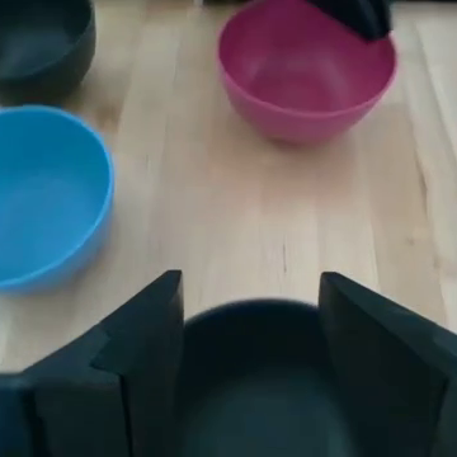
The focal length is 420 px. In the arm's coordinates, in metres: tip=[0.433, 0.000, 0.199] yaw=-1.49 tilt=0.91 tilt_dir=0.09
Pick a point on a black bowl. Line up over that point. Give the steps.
Black bowl: pixel (251, 368)
Going straight down, the gripper lands at: (225, 406)
Gap right in the picture: about 0.017 m
Gap up in the picture: about 0.021 m
Picture right, in the arm's axes = (cos(yaw), sin(yaw)) = (cos(-1.49), sin(-1.49)) = (0.081, -0.997)
Picture up, in the arm's axes = (-sin(yaw), cos(yaw)) = (0.997, 0.081)
Move = gap right * picture right + gap up * picture up = 0.017 * (0.081, -0.997) + 0.021 * (0.997, 0.081) = (0.022, -0.015) m
Goal = tip + move = (0.433, 0.000) + (0.022, -0.015) = (0.455, -0.015) m
Distance to move = sqrt(0.022^2 + (-0.015)^2) = 0.027 m
Lined up already (within 0.02 m)? 0.027 >= 0.02, so no
